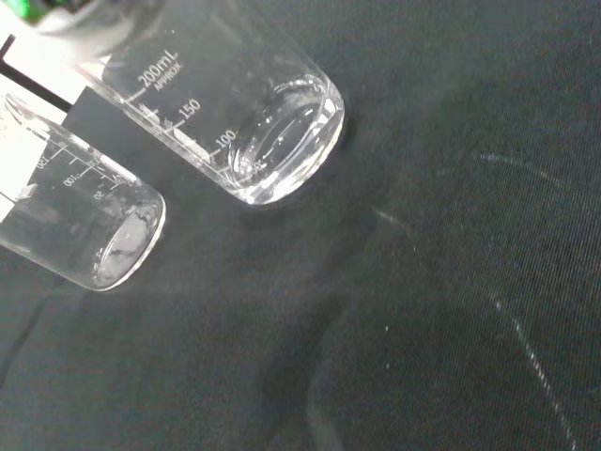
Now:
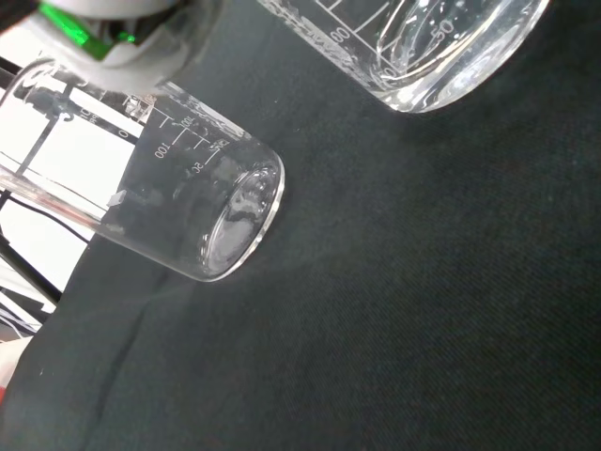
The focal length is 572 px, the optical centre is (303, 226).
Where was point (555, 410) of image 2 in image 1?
[254, 415]
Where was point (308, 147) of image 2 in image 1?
[185, 198]
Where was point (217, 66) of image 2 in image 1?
hidden
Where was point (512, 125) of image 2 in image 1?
[289, 233]
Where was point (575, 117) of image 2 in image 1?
[315, 242]
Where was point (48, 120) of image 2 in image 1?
out of view
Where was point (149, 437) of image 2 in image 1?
[37, 405]
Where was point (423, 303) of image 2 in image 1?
[218, 340]
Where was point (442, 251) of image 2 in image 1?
[236, 308]
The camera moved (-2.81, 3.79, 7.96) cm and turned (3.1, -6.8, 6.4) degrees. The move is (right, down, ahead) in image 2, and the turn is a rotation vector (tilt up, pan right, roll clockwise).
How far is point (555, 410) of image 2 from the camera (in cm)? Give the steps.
Match in image 1: (254, 415)
Lens distortion: small
With the camera's turn undone = (254, 415) rotated by (-3.1, 6.8, -6.4) degrees = (345, 450)
Parallax in x = 345 - 555 = -210 px
Pixels from centre = 345 - 303 = 42 px
Depth = (focal length * move right - pixels from centre * move ahead) / parallax = (572 * (-2.81) - 42 * 7.96) / (-210) = (-1607.32 - 334.32) / (-210) = -1941.64 / (-210) = 9.2 cm
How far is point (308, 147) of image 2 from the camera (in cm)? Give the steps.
Match in image 1: (185, 198)
Lens distortion: small
With the camera's turn undone = (185, 198) rotated by (-3.1, 6.8, -6.4) degrees = (254, 238)
Parallax in y = 238 - 147 = 91 px
Pixels from centre = 238 - 226 = 12 px
Depth = (focal length * move down - pixels from centre * move ahead) / parallax = (572 * 3.79 - 12 * 7.96) / 91 = (2167.88 - 95.52) / 91 = 2072.36 / 91 = 22.8 cm
